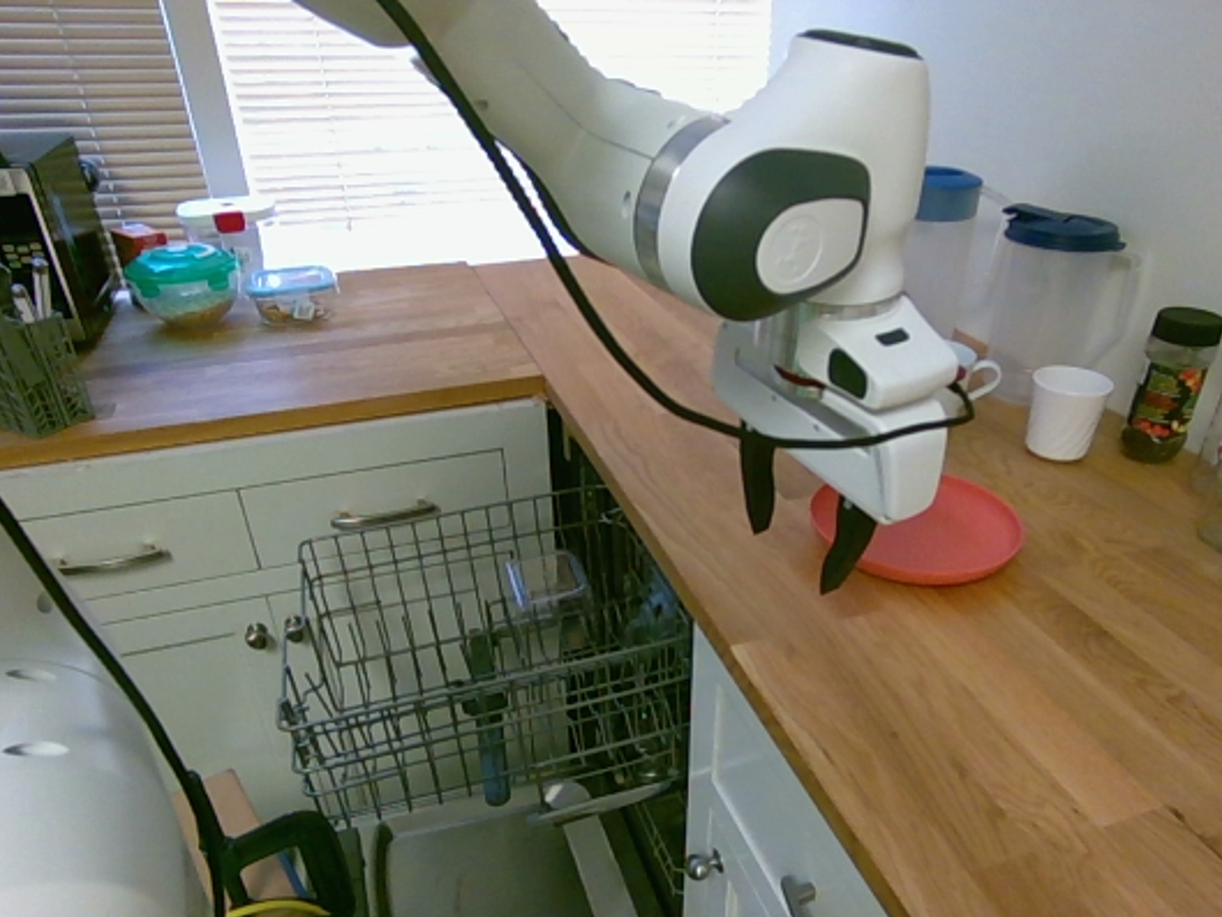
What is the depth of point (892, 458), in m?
0.522
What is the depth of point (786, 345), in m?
0.541
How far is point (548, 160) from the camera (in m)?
0.477
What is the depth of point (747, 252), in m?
0.427
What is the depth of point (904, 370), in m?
0.504
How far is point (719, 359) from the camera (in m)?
0.651
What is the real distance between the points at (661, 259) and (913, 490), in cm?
20.6
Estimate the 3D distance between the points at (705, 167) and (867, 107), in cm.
9.3
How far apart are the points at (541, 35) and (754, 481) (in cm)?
34.1
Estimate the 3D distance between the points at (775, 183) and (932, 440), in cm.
18.7
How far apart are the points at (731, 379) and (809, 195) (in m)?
0.230
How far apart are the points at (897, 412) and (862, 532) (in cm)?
11.5
